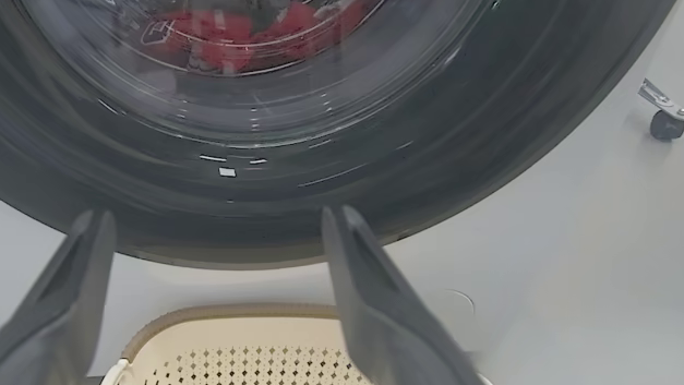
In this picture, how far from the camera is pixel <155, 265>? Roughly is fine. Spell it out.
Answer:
Forty centimetres
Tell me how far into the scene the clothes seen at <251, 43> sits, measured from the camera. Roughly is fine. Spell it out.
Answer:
Thirty-eight centimetres
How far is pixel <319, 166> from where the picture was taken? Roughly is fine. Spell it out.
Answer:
Thirty-four centimetres
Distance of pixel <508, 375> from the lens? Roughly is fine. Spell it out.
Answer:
Sixty-one centimetres
